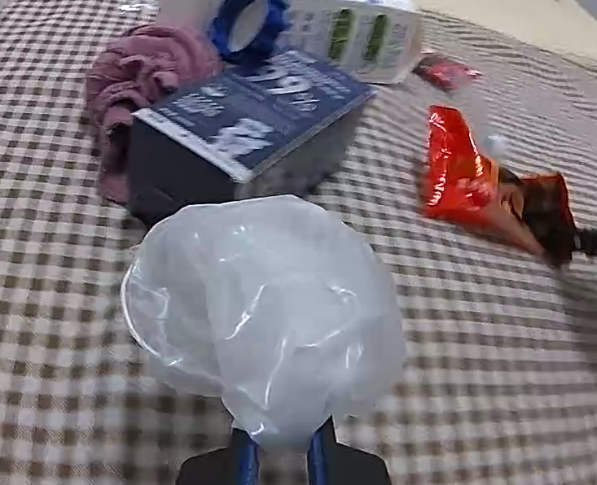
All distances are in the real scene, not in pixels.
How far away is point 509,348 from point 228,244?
203mm

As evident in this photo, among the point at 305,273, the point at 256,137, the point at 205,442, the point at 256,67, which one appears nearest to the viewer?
the point at 305,273

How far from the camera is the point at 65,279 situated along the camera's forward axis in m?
0.207

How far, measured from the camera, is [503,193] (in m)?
0.311

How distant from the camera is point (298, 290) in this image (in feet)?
0.369

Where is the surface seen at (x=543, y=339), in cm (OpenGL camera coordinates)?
(14.9, -5.6, -27.4)

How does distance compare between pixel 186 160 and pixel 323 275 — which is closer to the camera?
pixel 323 275

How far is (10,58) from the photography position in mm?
306

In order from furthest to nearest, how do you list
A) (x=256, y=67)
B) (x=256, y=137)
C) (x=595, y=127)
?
(x=595, y=127)
(x=256, y=67)
(x=256, y=137)

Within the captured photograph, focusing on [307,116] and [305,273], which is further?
[307,116]

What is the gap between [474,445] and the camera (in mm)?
211

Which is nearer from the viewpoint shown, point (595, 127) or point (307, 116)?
point (307, 116)

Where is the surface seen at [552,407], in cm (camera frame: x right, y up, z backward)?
(14.2, -8.8, -24.1)

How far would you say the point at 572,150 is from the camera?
496 millimetres

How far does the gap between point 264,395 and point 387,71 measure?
1.154 feet

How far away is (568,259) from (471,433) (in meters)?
0.180

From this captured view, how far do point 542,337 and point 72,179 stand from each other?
284 millimetres

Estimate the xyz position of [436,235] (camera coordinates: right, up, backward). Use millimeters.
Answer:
(86, 5, -303)

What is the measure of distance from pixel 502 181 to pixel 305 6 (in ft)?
0.574

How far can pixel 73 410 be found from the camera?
17.0 centimetres

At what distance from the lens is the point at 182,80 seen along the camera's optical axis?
25.2 cm

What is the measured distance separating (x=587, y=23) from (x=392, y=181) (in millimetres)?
1278

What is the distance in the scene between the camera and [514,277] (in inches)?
11.89
